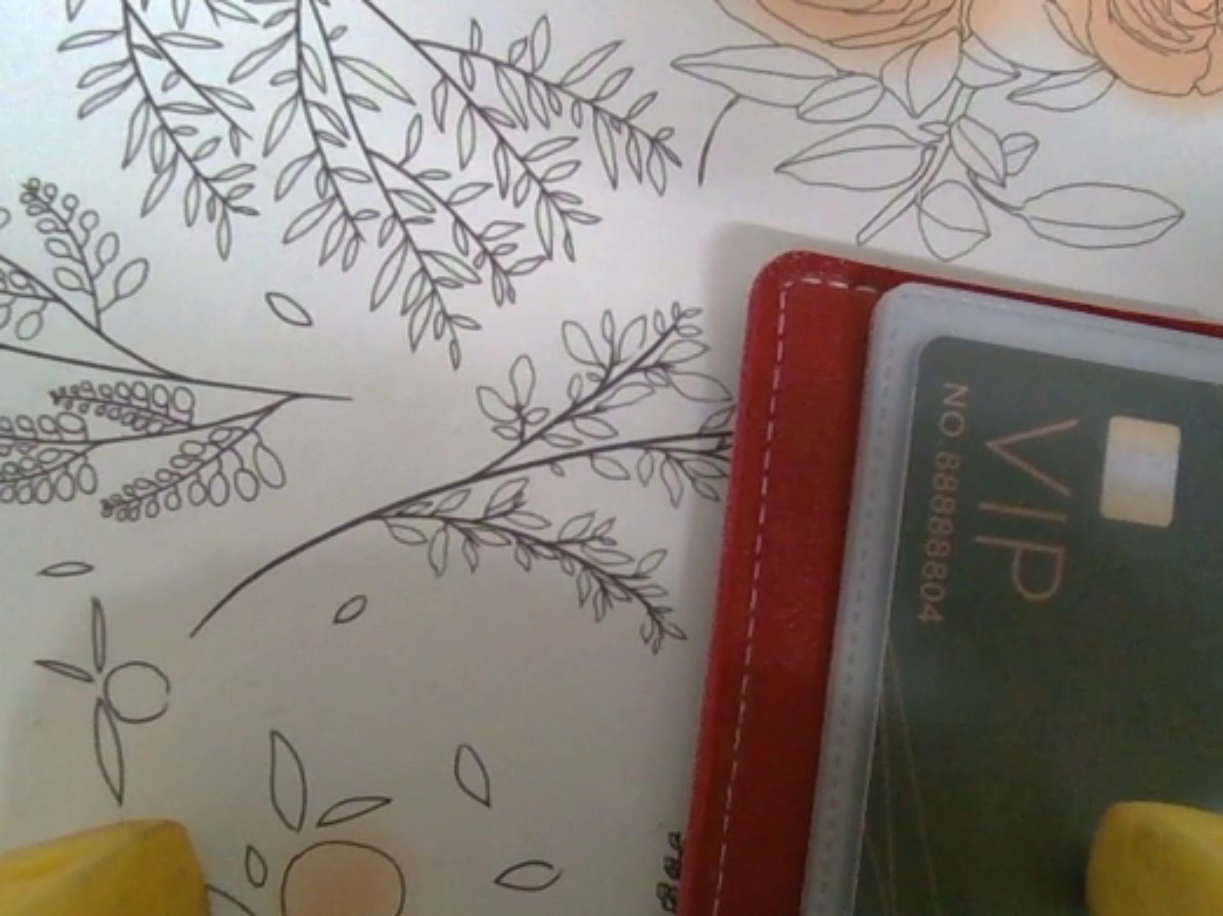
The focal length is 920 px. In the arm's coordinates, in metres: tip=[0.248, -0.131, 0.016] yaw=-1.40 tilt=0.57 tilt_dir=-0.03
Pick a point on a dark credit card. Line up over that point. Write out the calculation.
Dark credit card: at (1104, 605)
Going straight down, the gripper lands at: (637, 841)
Gap right in the picture ≈ 0.049 m
Gap up in the picture ≈ 0.024 m
Picture right, in the arm's axes = (cos(yaw), sin(yaw)) = (cos(-1.40), sin(-1.40)) = (0.170, -0.985)
Picture up, in the arm's axes = (-sin(yaw), cos(yaw)) = (0.985, 0.170)
Move = gap right × picture right + gap up × picture up = 0.049 × (0.170, -0.985) + 0.024 × (0.985, 0.170) = (0.032, -0.044) m
New position = tip + move = (0.248, -0.131) + (0.032, -0.044) = (0.280, -0.175) m
Distance to move = √(0.032² + (-0.044)²) = 0.054 m
Lined up to begin with (within 0.02 m)? 0.054 ≥ 0.02, so no
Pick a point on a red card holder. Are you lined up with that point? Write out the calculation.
Red card holder: at (814, 301)
Going straight down, the gripper lands at: (637, 841)
Gap right in the picture ≈ 0.020 m
Gap up in the picture ≈ 0.057 m
Picture right, in the arm's axes = (cos(yaw), sin(yaw)) = (cos(-1.40), sin(-1.40)) = (0.170, -0.985)
Picture up, in the arm's axes = (-sin(yaw), cos(yaw)) = (0.985, 0.170)
Move = gap right × picture right + gap up × picture up = 0.020 × (0.170, -0.985) + 0.057 × (0.985, 0.170) = (0.060, -0.010) m
New position = tip + move = (0.248, -0.131) + (0.060, -0.010) = (0.308, -0.141) m
Distance to move = √(0.060² + (-0.010)²) = 0.061 m
Lined up (within 0.02 m)? 0.061 ≥ 0.02, so no
